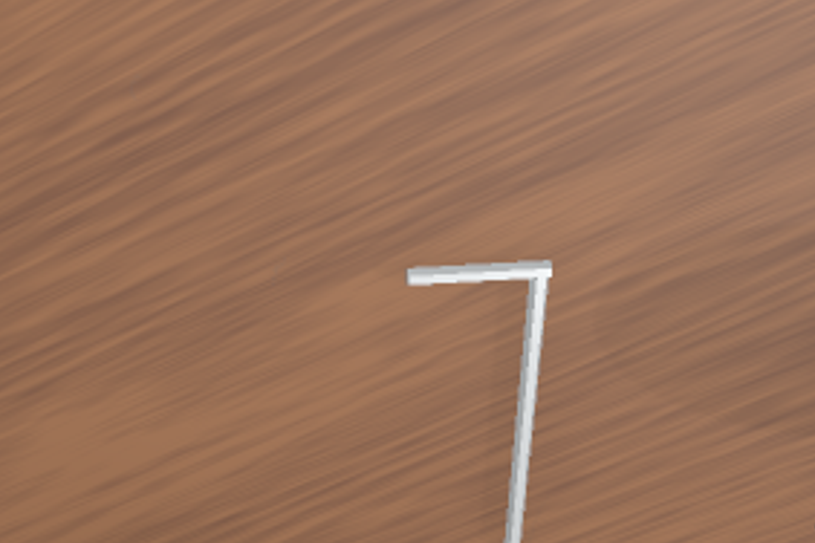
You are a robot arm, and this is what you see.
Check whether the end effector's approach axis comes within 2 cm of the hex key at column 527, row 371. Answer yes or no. no
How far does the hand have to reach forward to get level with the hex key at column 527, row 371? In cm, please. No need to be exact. 5
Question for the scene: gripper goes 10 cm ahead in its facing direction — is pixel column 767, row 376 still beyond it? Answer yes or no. no
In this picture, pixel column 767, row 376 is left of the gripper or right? right
